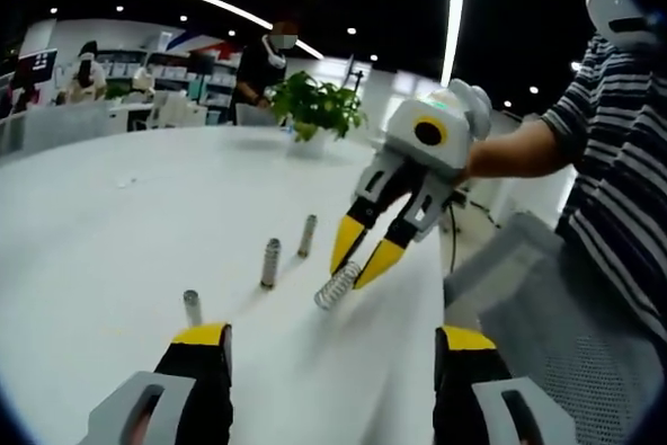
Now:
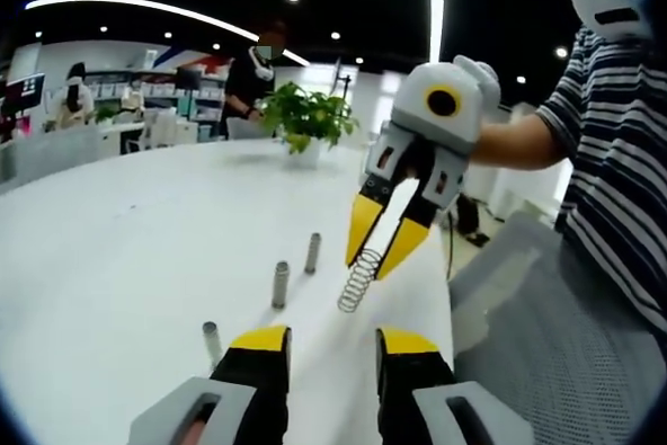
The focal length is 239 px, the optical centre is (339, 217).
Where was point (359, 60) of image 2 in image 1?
[374, 57]
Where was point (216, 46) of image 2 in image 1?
[231, 33]
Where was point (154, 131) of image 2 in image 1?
[163, 112]
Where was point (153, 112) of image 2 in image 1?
[163, 94]
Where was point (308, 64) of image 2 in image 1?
[321, 57]
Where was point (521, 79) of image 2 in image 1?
[533, 89]
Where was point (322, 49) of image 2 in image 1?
[337, 43]
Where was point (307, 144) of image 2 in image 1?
[313, 133]
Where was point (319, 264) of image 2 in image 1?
[312, 247]
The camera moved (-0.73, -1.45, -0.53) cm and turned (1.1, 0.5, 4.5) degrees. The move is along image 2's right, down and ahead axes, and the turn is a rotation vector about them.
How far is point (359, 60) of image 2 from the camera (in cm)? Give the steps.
In image 1: (374, 57)
Lens distortion: too large to triangulate
Depth by eye ≈ 412.7 cm
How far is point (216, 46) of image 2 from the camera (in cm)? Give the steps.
In image 1: (231, 33)
Lens distortion: too large to triangulate
Depth by eye ≈ 372.3 cm
